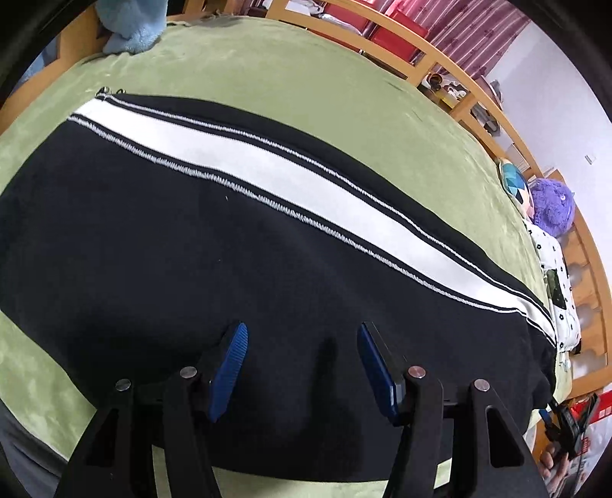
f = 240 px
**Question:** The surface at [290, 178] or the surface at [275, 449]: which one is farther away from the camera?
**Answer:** surface at [290, 178]

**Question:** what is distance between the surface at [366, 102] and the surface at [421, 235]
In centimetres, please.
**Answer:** 37.5

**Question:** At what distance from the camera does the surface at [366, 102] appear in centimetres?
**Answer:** 40.0

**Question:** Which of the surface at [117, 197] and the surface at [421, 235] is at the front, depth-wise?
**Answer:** surface at [117, 197]

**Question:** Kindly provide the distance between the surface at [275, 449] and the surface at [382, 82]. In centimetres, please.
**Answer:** 87.9

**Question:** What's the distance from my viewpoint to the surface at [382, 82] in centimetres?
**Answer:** 55.8

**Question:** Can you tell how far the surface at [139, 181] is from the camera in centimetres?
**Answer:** 13.9

